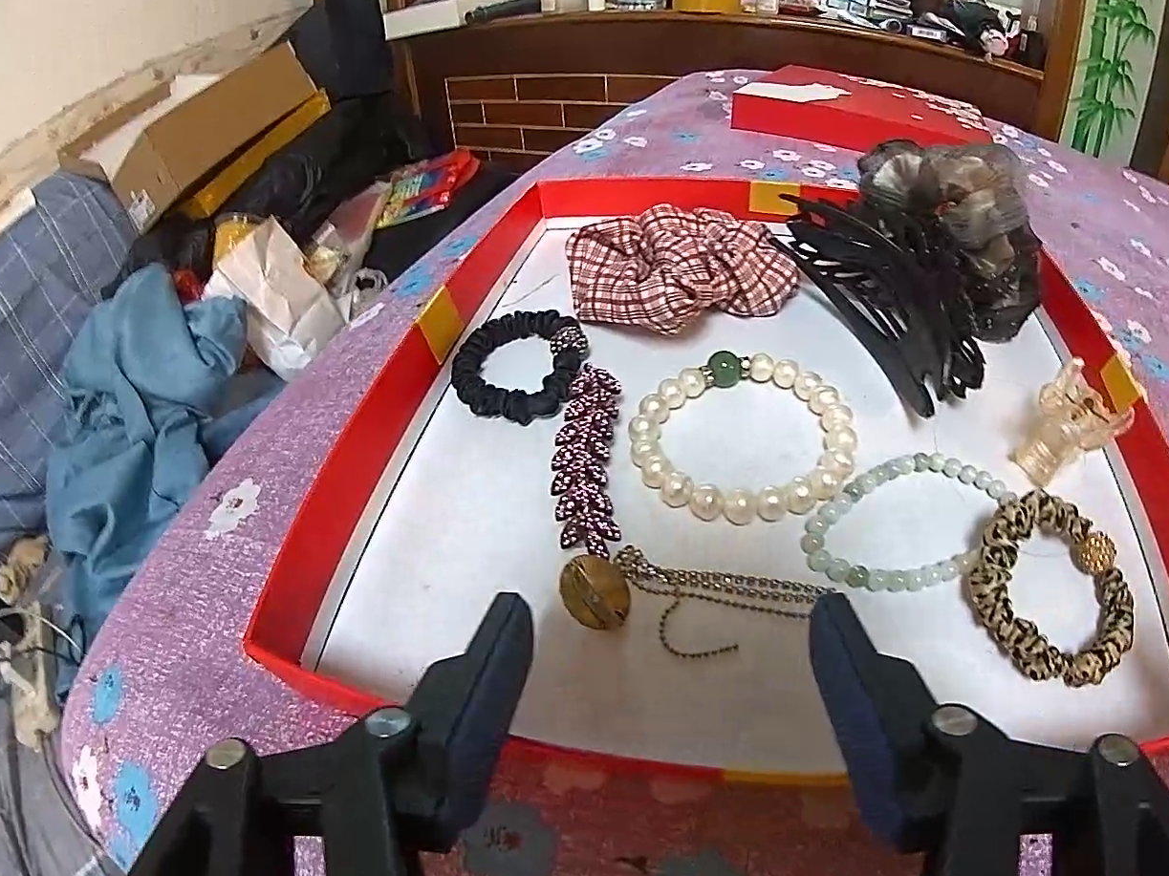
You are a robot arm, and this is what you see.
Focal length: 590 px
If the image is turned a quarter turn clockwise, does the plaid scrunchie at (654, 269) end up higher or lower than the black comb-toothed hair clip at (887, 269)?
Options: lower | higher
higher

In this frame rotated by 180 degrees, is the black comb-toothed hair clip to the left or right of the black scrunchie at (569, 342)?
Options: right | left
left

